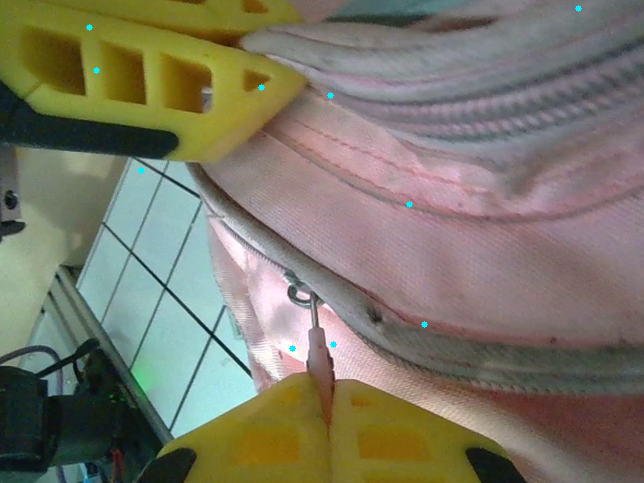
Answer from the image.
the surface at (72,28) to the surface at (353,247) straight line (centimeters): 7
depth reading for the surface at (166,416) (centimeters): 39
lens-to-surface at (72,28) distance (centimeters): 8
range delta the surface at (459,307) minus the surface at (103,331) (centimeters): -43
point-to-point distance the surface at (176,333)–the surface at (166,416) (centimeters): 8
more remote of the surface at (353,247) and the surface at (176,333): surface at (176,333)
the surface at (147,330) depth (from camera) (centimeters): 45
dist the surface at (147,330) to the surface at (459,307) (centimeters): 43
